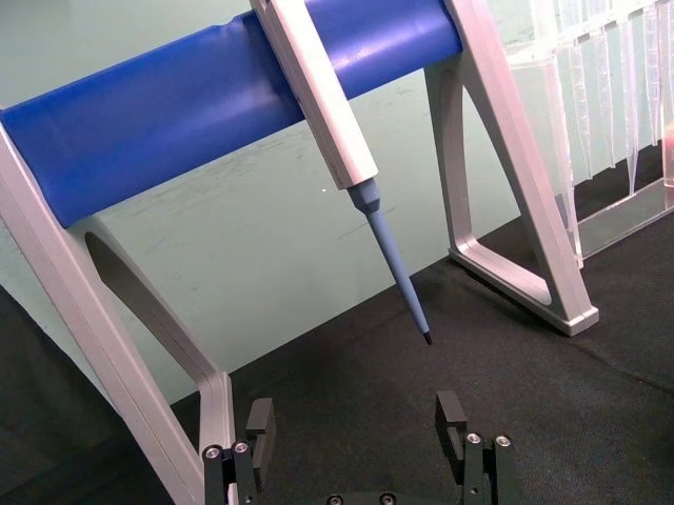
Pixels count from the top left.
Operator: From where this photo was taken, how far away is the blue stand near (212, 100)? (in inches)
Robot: 9 inches.
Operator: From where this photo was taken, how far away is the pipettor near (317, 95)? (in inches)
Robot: 8 inches.
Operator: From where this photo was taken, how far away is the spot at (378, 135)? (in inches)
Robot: 27 inches.
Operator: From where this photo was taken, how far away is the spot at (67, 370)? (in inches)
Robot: 23 inches.
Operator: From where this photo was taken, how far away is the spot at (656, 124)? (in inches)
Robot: 17 inches.
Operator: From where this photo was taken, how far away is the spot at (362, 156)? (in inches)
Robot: 9 inches.
